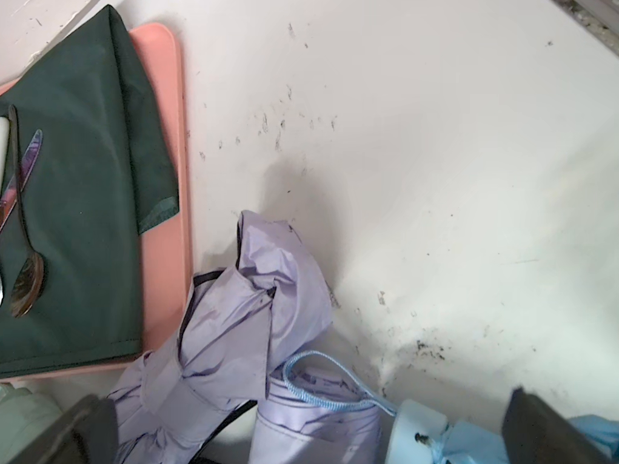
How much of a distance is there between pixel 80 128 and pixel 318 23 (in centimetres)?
22.9

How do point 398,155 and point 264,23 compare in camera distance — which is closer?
point 398,155

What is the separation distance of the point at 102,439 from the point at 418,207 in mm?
207

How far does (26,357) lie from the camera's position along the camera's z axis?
35.2 cm

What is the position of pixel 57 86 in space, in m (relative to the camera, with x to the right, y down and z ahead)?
(-0.238, -0.129, 0.368)

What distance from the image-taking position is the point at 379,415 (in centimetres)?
23.3

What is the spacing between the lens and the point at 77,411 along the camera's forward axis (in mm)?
93

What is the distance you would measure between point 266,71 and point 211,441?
9.94 inches

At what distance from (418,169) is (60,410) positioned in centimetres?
32.0

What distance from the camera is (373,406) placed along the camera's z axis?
22.8 centimetres

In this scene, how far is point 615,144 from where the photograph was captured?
0.745ft

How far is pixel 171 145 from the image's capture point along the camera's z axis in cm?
33.0

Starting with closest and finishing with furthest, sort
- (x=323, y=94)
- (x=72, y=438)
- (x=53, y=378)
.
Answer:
(x=72, y=438)
(x=323, y=94)
(x=53, y=378)

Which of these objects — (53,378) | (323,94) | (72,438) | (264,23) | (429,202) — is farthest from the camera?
(53,378)

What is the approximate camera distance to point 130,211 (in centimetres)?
32.2

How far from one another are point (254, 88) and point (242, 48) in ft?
0.125

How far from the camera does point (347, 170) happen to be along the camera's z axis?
11.03 inches

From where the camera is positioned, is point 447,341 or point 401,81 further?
point 401,81

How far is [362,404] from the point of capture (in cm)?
22.5

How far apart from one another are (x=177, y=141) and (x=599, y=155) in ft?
0.953

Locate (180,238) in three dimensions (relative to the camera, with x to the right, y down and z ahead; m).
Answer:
(-0.099, 0.003, 0.314)

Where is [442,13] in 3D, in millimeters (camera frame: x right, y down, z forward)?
(92, -142, 268)

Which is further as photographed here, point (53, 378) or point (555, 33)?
point (53, 378)
